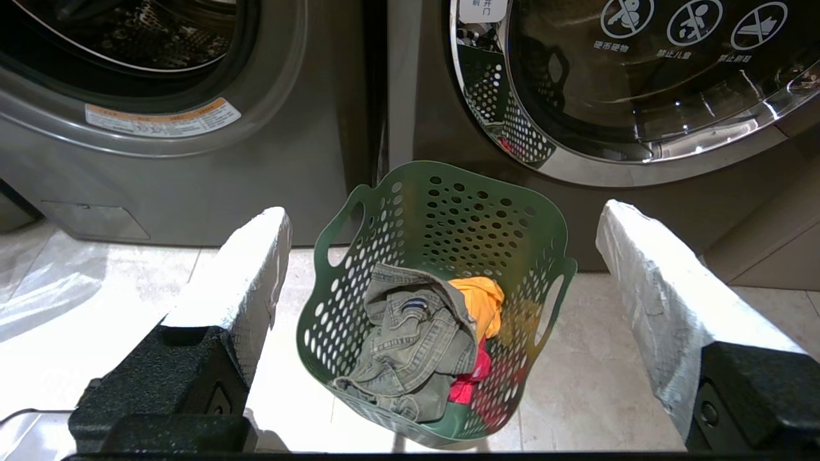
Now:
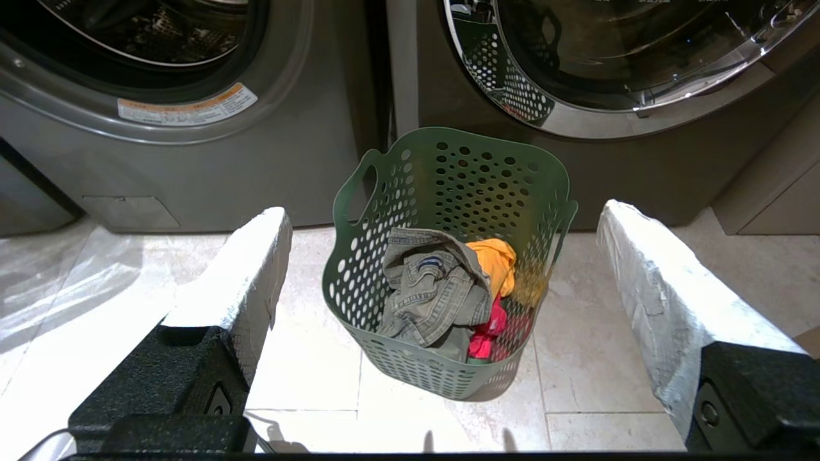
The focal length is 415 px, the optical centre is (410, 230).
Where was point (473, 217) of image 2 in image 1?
[463, 252]
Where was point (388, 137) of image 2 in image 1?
[379, 164]
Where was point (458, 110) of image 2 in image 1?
[455, 146]
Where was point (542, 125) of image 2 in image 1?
[540, 167]
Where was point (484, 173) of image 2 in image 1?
[478, 212]
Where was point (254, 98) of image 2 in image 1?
[237, 115]
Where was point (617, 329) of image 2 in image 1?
[602, 378]
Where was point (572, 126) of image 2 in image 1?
[572, 171]
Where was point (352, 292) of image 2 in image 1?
[329, 333]
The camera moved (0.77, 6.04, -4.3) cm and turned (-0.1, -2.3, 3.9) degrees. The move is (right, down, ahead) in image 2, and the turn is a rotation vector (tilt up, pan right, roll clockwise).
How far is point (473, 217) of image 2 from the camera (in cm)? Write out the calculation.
In image 1: (463, 252)
Lens distortion: small
With the camera's turn undone = (463, 252) rotated by (0.1, 2.3, -3.9) degrees = (481, 247)
Parallax in y = 247 - 217 = 30 px
Pixels from centre = 247 - 230 = 17 px
Depth = (focal length · move down - pixels from centre · move ahead) / parallax = (415 · 6.04 - 17 · (-4.3)) / 30 = (2506.6 - (-73.1)) / 30 = 2579.7 / 30 = 86.0 cm
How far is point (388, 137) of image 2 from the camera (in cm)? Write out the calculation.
In image 1: (379, 164)
Lens distortion: small
With the camera's turn undone = (379, 164) rotated by (0.1, 2.3, -3.9) degrees = (391, 165)
Parallax in y = 165 - 137 = 28 px
Pixels from centre = 165 - 230 = -65 px
Depth = (focal length · move down - pixels from centre · move ahead) / parallax = (415 · 6.04 - (-65) · (-4.3)) / 28 = (2506.6 - 279.5) / 28 = 2227.1 / 28 = 79.5 cm
